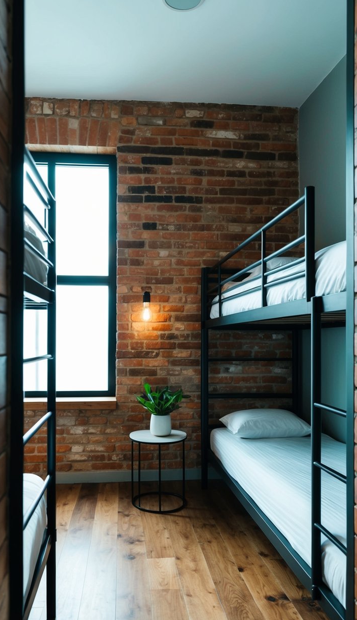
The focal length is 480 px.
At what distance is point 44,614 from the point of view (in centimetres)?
194

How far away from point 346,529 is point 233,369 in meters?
2.39

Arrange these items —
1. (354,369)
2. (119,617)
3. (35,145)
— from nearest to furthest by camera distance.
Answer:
(354,369) → (119,617) → (35,145)

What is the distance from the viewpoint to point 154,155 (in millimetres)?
3815

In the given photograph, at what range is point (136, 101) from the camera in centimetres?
379

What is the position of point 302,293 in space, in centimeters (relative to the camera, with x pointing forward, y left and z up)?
(193, -49, 7)

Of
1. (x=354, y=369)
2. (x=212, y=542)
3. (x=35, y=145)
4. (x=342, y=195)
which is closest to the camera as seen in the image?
(x=354, y=369)

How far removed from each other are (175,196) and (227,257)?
954 mm

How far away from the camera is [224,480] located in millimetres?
3036

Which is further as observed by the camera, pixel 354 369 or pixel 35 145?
pixel 35 145

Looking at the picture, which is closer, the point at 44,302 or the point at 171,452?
the point at 44,302

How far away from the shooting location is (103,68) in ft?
10.8

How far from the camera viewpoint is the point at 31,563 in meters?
1.47

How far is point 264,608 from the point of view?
78.4 inches

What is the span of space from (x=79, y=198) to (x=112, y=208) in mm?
284

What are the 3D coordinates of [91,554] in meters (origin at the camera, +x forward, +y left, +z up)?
(2.48, 0.45, -1.28)

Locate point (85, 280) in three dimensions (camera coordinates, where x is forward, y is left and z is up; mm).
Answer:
(3887, 757, 237)

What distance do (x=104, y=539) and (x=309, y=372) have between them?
1.97 meters

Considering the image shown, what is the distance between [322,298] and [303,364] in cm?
224

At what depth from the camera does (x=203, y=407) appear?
3.68 meters

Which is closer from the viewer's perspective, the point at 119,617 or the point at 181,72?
the point at 119,617

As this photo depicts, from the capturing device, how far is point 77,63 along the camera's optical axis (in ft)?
10.6

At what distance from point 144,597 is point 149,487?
149 cm
